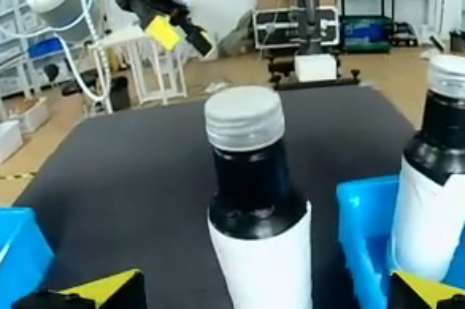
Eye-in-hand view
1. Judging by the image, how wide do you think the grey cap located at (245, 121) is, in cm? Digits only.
3.6
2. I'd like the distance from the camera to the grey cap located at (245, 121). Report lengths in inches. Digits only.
6.1
